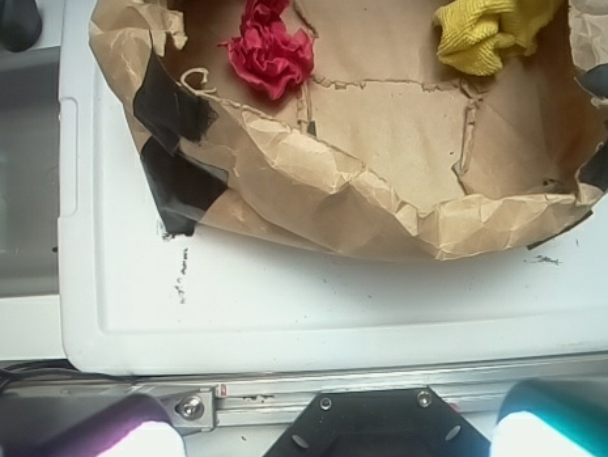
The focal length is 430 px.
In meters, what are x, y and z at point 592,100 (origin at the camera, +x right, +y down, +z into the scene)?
(0.127, -0.058, 0.183)

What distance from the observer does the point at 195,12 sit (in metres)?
0.300

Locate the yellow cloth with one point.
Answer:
(497, 11)

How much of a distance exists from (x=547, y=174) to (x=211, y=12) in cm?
24.8

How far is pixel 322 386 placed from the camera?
0.884 ft

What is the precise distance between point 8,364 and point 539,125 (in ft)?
1.323

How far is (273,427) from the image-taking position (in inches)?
10.60

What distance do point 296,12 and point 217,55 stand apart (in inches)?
2.43

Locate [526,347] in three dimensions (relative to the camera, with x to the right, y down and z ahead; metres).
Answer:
(0.144, 0.076, 0.266)

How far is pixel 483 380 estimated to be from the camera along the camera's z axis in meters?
0.265

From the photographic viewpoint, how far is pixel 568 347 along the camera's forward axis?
0.868 feet

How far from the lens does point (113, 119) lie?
30.1cm

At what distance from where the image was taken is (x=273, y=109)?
0.955 feet

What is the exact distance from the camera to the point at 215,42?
29.8 centimetres
